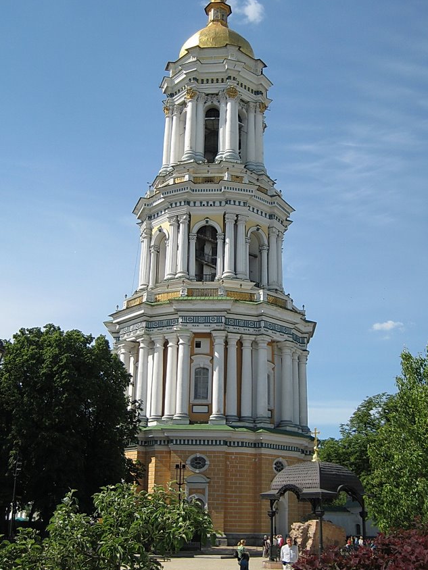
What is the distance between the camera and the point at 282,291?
43.6 metres

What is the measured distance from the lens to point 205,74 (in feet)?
150

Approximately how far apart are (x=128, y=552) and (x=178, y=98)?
137ft

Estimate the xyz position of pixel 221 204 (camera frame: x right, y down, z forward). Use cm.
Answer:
(46, -499, 4214)

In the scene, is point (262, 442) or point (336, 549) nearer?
point (336, 549)

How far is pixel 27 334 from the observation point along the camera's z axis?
3304 cm

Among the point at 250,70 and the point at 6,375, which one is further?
the point at 250,70

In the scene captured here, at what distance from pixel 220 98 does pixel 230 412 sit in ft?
69.2

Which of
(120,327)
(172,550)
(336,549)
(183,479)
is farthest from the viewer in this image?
(120,327)

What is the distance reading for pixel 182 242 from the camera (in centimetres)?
4177

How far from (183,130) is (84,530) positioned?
4063 cm

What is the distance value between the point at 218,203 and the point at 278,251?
5404mm

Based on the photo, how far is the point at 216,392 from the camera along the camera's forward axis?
124 ft

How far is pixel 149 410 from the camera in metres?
39.1

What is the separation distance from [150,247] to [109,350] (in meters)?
11.8

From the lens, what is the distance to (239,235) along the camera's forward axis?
137 feet

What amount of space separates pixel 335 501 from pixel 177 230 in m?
27.6

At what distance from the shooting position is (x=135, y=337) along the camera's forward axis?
133 ft

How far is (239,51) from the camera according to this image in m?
46.1

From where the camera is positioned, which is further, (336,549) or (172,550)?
(336,549)

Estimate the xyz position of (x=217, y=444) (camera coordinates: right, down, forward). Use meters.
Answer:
(0.18, 8.58, 36.46)

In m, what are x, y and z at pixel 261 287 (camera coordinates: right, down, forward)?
(2.99, 0.15, 42.82)

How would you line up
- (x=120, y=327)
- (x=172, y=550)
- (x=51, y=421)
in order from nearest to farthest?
(x=172, y=550), (x=51, y=421), (x=120, y=327)
